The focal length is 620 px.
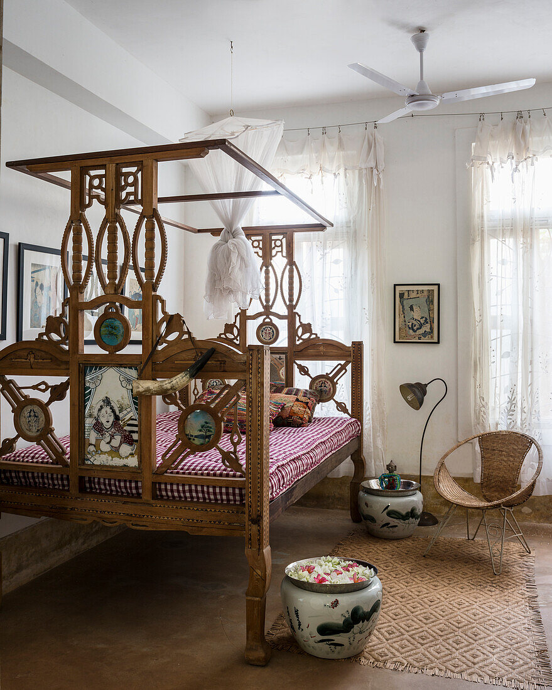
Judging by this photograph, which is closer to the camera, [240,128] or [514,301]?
[240,128]

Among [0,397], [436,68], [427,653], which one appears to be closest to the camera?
[427,653]

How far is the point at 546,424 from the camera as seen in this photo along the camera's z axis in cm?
519

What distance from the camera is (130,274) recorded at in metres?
5.11

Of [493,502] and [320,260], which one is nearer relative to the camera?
[493,502]

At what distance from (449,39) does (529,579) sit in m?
3.81

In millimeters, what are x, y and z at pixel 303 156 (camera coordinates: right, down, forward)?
(260, -1778, 5801)

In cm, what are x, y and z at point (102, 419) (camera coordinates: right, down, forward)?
(-88, 38, 312)

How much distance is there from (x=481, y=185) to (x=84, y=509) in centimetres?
418

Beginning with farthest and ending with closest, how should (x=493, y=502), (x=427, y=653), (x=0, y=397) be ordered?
(x=493, y=502), (x=0, y=397), (x=427, y=653)

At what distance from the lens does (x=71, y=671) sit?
9.02 ft

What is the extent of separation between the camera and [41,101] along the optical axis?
407 cm

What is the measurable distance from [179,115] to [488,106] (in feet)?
9.03

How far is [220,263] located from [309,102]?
235 cm

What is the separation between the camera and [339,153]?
5.69 metres

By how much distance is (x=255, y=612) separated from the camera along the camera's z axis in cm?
282

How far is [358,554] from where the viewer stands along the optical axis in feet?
14.3

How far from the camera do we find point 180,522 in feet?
9.89

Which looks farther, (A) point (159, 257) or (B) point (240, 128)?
(A) point (159, 257)

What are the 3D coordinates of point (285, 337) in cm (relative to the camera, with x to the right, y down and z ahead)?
(9, -7, 580)

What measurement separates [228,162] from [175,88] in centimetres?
181

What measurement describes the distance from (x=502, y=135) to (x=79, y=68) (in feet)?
11.4

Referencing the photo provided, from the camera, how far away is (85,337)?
4508 mm
